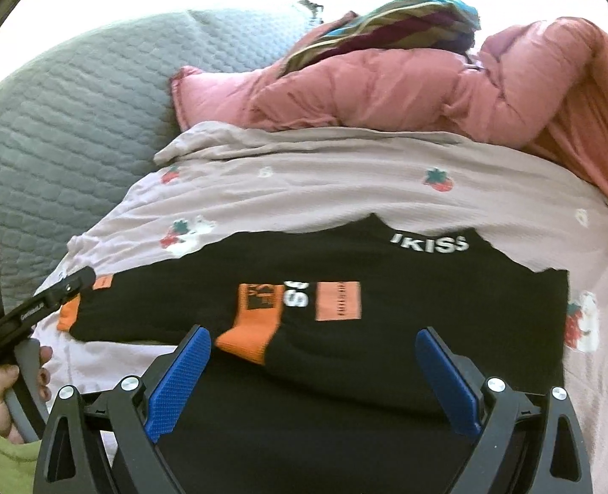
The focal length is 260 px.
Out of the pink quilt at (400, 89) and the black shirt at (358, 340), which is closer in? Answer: the black shirt
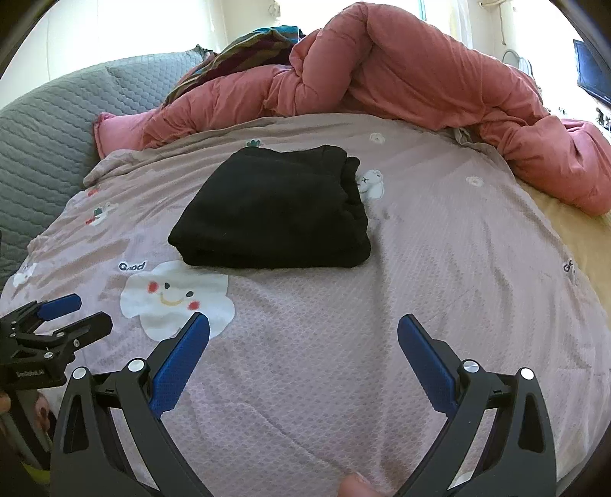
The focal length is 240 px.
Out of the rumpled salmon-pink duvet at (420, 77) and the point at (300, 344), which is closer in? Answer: the point at (300, 344)
